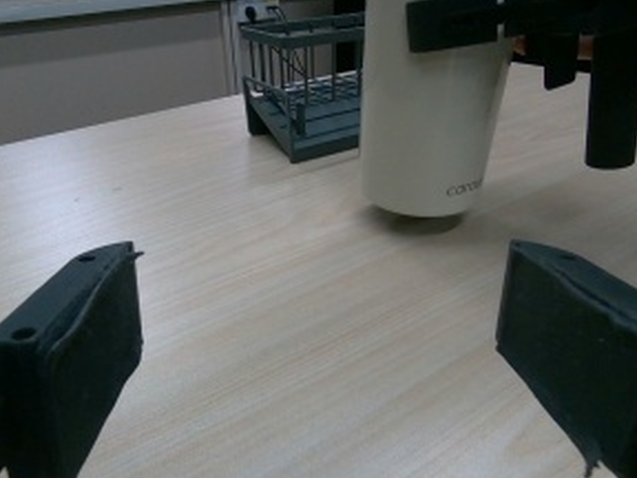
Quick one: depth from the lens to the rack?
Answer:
46.3 centimeters
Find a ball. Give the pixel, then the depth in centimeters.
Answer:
not in the image
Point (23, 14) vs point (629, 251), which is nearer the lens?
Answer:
point (629, 251)
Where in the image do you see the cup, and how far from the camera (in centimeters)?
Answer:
(425, 109), 26.2 centimeters
